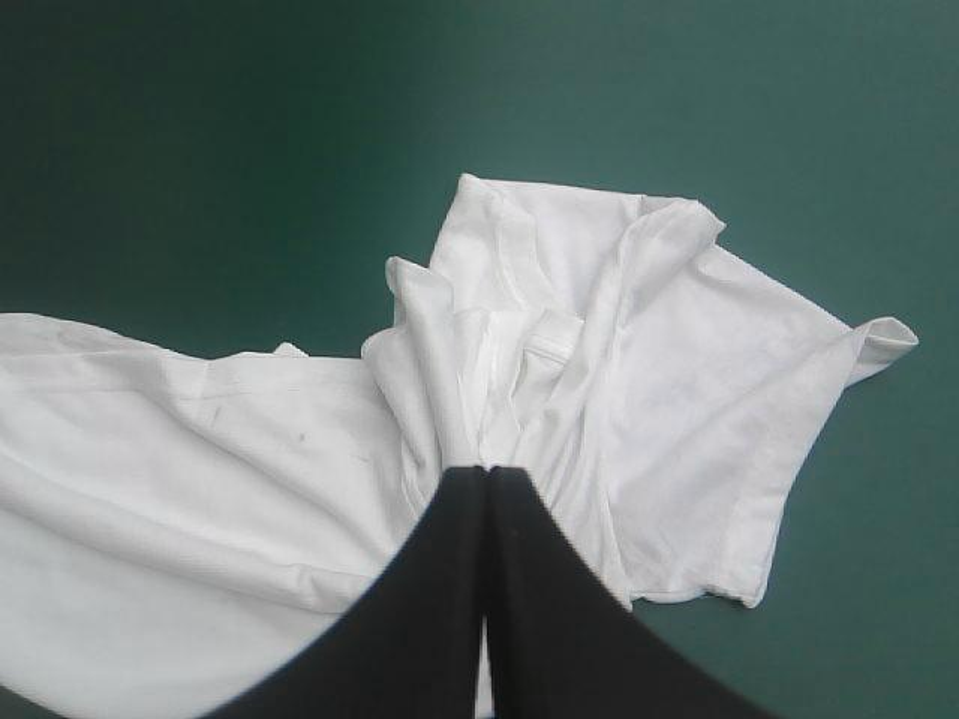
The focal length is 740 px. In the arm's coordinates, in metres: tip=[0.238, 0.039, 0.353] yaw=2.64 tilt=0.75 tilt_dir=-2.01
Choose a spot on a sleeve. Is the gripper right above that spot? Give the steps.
Sleeve: pixel (875, 342)
Spot straight below the gripper: (503, 591)
Offset right in the image ≈ 0.196 m
Offset up in the image ≈ 0.128 m
Image right, in the arm's axes = (cos(yaw), sin(yaw)) = (cos(2.64), sin(2.64)) = (-0.877, 0.481)
Image up, in the arm's axes = (-sin(yaw), cos(yaw)) = (-0.481, -0.877)
Move = offset right * image right + offset up * image up = 0.196 * (-0.877, 0.481) + 0.128 * (-0.481, -0.877) = (-0.233, -0.018) m
Target = tip + move = (0.238, 0.039) + (-0.233, -0.018) = (0.005, 0.021) m
Distance to move = sqrt((-0.233)^2 + (-0.018)^2) = 0.234 m
Lined up (within 0.02 m)? 0.234 >= 0.02, so no
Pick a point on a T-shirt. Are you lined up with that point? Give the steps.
T-shirt: pixel (630, 345)
Spot straight below the gripper: (503, 591)
Offset right in the image ≈ 0.070 m
Offset up in the image ≈ 0.131 m
Image right, in the arm's axes = (cos(yaw), sin(yaw)) = (cos(2.64), sin(2.64)) = (-0.877, 0.481)
Image up, in the arm's axes = (-sin(yaw), cos(yaw)) = (-0.481, -0.877)
Move = offset right * image right + offset up * image up = 0.070 * (-0.877, 0.481) + 0.131 * (-0.481, -0.877) = (-0.124, -0.081) m
Target = tip + move = (0.238, 0.039) + (-0.124, -0.081) = (0.114, -0.042) m
Distance to move = sqrt((-0.124)^2 + (-0.081)^2) = 0.148 m
Lined up (within 0.02 m)? 0.148 >= 0.02, so no
